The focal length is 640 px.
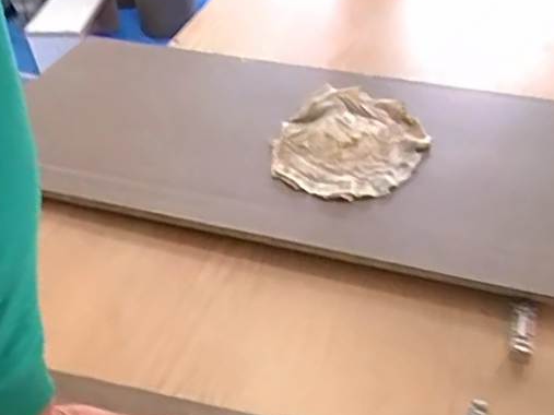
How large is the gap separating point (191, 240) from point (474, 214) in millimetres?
300

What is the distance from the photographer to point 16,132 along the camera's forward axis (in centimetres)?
32.0

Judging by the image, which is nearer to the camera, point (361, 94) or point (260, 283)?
point (260, 283)

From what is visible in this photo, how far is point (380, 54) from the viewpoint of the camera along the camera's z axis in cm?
125.5

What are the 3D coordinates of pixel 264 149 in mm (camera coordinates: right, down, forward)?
(-14, -68, 738)

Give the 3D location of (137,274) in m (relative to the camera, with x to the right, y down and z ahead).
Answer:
(-0.146, 0.070, 0.670)

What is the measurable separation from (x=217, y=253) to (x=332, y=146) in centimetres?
17.7

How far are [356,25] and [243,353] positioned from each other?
30.46 inches

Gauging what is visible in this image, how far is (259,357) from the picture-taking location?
2.038 feet

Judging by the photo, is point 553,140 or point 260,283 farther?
point 553,140

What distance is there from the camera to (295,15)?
1.405 metres

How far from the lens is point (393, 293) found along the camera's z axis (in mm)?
607

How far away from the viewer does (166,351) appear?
64.0cm

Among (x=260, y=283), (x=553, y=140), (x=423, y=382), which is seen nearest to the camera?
(x=423, y=382)

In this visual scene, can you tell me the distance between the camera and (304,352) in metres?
0.607

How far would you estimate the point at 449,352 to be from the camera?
57.3 cm

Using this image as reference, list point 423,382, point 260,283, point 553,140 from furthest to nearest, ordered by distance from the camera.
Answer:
1. point 553,140
2. point 260,283
3. point 423,382

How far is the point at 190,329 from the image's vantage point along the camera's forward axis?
0.644 meters

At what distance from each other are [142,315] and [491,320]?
343 millimetres

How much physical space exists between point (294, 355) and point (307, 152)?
230 mm

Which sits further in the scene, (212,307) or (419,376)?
(212,307)

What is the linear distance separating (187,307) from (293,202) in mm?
154

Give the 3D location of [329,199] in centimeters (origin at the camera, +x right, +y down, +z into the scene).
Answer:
(5.5, -0.9, 66.5)
